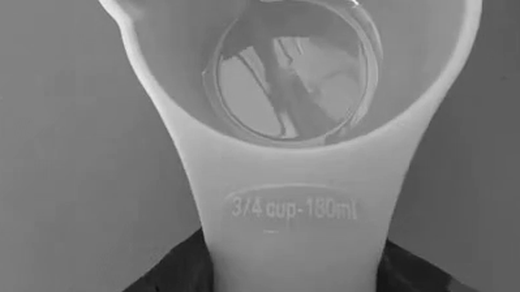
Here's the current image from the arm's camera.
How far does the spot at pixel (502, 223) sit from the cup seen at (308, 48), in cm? 8.2 cm.
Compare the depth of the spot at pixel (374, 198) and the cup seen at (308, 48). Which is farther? The cup seen at (308, 48).
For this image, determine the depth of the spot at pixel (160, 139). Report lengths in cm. 13.8 cm.
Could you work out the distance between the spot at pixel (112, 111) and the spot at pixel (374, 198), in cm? 9.5 cm.
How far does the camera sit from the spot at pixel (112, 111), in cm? 14.0 cm.
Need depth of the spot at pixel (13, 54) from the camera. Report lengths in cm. 14.5 cm.
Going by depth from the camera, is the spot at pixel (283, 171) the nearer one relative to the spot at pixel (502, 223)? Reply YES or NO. YES.
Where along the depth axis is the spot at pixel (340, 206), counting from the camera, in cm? 8.2 cm.
